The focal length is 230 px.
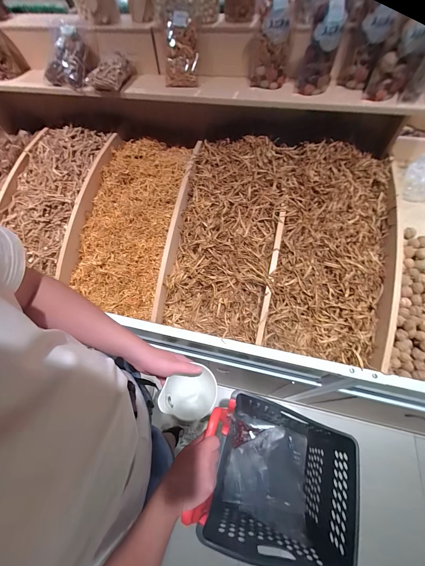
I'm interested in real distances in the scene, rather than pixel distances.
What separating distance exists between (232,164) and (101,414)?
2.299 feet

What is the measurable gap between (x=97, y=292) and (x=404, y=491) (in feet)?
5.93

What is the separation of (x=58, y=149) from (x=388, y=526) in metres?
2.21

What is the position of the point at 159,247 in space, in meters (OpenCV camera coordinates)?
(-0.162, -0.109, 0.713)

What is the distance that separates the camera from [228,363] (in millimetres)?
765

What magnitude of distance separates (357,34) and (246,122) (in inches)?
11.98

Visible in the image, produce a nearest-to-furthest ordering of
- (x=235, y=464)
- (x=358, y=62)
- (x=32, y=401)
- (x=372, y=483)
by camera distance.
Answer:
(x=32, y=401)
(x=358, y=62)
(x=235, y=464)
(x=372, y=483)

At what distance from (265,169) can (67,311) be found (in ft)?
2.04

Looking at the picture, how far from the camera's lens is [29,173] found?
0.78 m

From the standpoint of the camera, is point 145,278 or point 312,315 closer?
point 312,315

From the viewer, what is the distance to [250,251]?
62.9 cm

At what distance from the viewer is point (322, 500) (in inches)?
32.90

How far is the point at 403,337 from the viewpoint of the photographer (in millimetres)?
610

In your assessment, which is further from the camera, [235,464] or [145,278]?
[235,464]

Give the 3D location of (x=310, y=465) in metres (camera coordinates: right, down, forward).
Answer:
(0.430, 0.805, 0.990)

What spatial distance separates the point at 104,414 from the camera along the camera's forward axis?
0.29 m

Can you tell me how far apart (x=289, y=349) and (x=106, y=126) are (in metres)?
1.09

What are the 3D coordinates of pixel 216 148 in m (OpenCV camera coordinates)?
(0.013, -0.434, 0.756)

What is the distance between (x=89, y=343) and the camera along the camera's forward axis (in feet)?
1.39

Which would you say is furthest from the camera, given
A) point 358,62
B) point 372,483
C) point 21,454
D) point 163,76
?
point 372,483

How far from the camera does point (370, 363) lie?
1.931 ft

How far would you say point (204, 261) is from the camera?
26.08 inches
